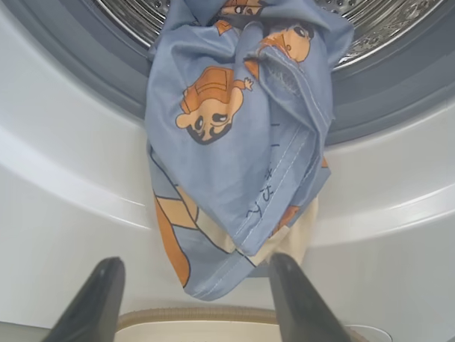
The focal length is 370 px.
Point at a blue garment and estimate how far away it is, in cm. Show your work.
Location: (248, 49)
Edge pixels: (145, 119), (323, 149)
Span in pixels = √((323 - 145)² + (149 - 119)²) = 181 px
Real span ≈ 10.1 cm
Distance from the camera = focal length · real span / span in pixels = 370 · 10.1 / 181 = 20.6 cm
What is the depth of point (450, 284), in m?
0.310
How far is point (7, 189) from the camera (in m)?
0.266
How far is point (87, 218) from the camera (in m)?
0.283
